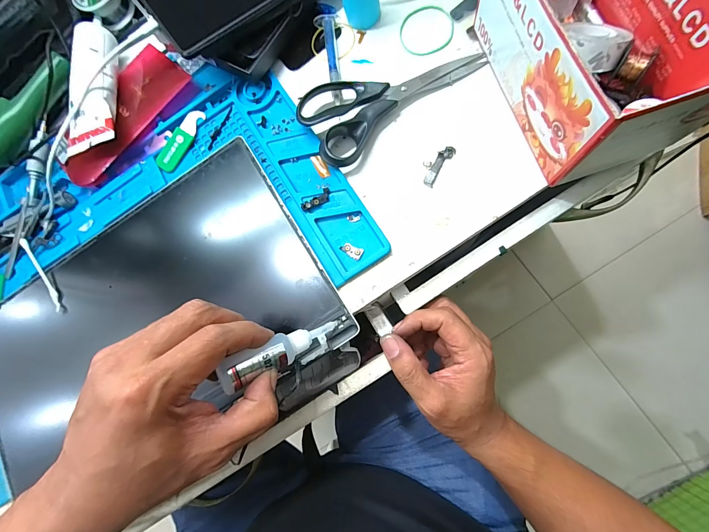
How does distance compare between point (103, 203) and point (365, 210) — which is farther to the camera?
point (103, 203)

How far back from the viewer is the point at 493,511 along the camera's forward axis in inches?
13.76

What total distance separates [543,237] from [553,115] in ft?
2.618

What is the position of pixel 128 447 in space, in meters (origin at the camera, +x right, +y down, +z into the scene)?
(-0.113, 0.091, 0.161)

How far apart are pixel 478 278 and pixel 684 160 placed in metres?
0.708

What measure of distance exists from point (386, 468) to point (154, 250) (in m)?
0.760

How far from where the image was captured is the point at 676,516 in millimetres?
725

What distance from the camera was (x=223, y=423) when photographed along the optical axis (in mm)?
194

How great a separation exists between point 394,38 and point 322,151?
0.141 m

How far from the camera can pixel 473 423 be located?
274 millimetres

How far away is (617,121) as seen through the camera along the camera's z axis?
177 millimetres

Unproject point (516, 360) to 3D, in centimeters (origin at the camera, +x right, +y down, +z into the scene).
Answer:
(44.1, 25.8, 87.2)

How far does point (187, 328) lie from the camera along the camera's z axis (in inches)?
7.59

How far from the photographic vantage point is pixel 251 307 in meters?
1.107

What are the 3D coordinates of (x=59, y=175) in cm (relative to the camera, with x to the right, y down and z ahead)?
(-32.3, -9.9, 35.1)

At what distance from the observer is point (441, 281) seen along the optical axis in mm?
286

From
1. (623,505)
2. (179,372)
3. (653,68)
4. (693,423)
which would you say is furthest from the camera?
(693,423)

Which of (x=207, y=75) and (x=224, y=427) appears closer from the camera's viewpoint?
(x=224, y=427)

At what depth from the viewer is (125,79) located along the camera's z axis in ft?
1.159

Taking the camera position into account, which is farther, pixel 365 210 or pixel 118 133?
pixel 118 133

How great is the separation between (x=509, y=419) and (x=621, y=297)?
83.6cm

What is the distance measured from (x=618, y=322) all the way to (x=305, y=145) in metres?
1.000

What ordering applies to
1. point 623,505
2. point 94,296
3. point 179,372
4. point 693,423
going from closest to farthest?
point 179,372 → point 623,505 → point 94,296 → point 693,423
